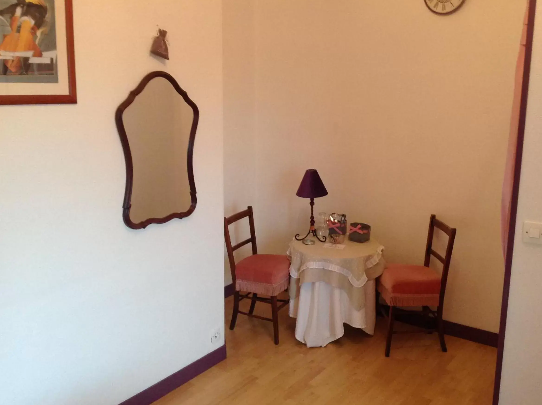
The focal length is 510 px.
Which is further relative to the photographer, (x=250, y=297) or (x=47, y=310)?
(x=250, y=297)

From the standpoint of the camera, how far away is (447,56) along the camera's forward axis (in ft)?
10.7

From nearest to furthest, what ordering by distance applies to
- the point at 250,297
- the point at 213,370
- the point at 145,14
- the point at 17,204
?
1. the point at 17,204
2. the point at 145,14
3. the point at 213,370
4. the point at 250,297

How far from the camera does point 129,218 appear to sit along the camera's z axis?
2.42 meters

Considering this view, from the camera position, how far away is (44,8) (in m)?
1.98

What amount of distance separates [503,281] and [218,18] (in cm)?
219

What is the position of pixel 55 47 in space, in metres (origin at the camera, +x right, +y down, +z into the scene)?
(-0.86, -0.62, 2.05)

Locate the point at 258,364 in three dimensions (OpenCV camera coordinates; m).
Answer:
(-0.08, 0.99, 3.15)

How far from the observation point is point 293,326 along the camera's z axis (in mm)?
3638

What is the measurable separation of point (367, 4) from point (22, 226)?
2680mm

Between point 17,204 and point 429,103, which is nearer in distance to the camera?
point 17,204

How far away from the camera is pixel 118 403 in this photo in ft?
8.36

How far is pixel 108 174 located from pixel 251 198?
208 cm

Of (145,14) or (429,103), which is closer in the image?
(145,14)

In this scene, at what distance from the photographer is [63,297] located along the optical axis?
2214mm

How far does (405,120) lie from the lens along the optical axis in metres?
3.51

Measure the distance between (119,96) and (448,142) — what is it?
2.11m

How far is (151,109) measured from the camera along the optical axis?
2.48 m

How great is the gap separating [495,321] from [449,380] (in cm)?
61

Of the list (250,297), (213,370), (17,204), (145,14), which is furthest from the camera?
(250,297)

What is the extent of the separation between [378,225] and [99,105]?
7.33ft

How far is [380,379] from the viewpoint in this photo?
298 centimetres

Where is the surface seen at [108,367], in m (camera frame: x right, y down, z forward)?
(-0.78, 0.79, 2.47)
